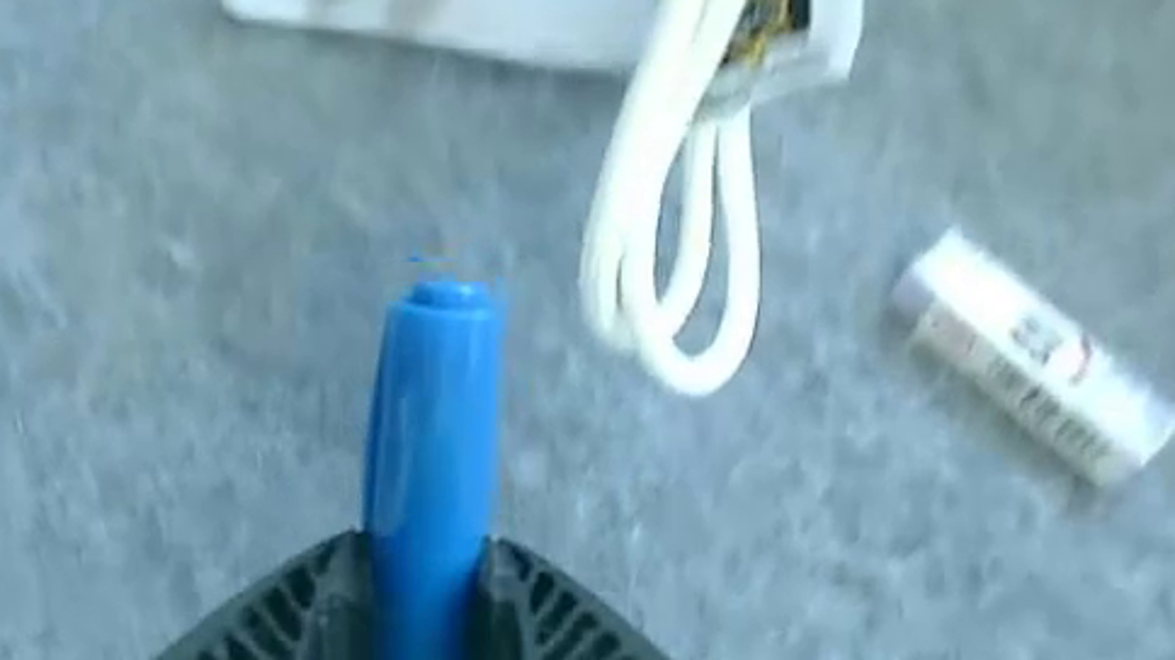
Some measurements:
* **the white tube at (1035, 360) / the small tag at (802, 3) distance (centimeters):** 10.5
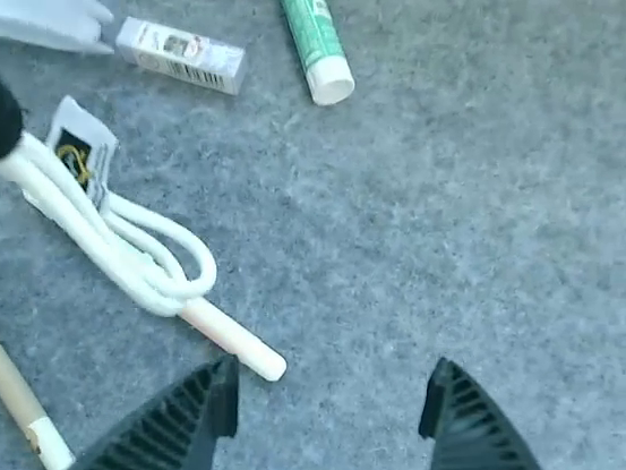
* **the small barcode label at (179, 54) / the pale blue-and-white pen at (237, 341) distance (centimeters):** 13.3
